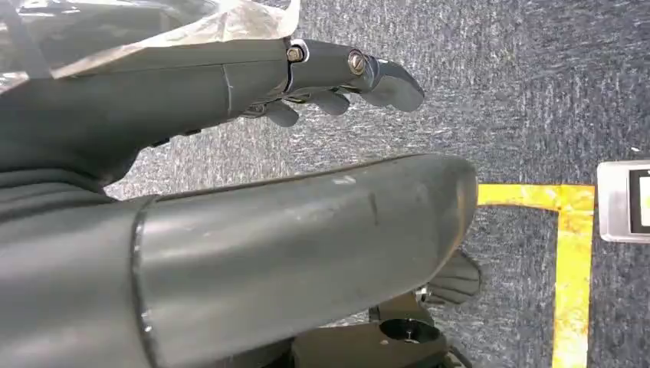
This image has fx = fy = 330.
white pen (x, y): not visible
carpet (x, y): [499, 92]
